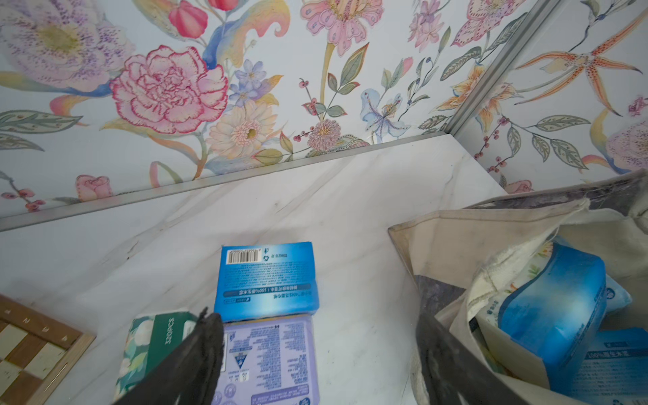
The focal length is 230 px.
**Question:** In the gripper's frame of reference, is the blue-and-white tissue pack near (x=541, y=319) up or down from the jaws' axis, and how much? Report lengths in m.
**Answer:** You'd move 0.122 metres down.

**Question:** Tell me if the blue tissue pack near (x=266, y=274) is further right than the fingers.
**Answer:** no

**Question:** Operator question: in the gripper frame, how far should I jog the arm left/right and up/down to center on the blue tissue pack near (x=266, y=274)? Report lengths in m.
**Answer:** You'd move 0.073 metres left and 0.138 metres down.

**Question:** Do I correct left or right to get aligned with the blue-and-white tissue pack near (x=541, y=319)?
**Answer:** Right.

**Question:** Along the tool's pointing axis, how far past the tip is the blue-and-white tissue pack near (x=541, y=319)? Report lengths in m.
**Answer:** About 0.092 metres, forward only.

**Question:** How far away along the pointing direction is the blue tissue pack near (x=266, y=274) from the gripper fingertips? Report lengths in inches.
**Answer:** Something like 6.6 inches.

